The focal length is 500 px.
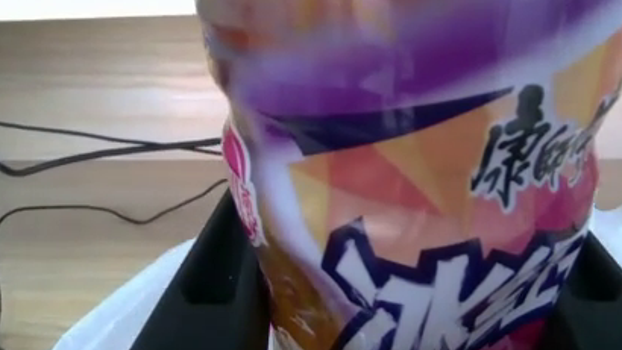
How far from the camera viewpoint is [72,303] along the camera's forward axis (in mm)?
329

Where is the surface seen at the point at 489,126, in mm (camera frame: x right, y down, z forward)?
(21, -6, 58)

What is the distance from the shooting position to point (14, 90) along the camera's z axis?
47.4 centimetres

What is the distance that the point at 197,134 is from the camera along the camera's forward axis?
474 mm

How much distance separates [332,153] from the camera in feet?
0.202

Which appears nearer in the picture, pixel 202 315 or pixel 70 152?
pixel 202 315

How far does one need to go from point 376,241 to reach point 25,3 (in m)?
0.356

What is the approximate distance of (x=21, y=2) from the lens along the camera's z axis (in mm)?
336

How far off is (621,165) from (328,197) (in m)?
0.439

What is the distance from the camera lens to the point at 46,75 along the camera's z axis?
461mm

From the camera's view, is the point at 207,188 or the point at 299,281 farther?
the point at 207,188

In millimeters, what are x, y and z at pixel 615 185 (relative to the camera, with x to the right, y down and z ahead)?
(248, 9, 385)

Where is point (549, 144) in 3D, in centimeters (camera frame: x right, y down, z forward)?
(3.0, -0.4, 6.1)

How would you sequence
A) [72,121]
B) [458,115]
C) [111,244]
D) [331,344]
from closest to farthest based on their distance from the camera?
[458,115] < [331,344] < [111,244] < [72,121]

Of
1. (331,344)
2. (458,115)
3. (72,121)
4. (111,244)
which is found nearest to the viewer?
(458,115)

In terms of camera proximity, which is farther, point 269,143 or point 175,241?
point 175,241

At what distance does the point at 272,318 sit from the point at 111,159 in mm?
427

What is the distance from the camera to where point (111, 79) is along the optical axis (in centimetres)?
45.5

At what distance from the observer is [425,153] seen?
5.9 centimetres

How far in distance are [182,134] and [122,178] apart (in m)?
0.067

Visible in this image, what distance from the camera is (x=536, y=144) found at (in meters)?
0.060

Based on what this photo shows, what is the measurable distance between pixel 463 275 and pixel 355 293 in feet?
0.050

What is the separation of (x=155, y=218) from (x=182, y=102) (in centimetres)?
11.4
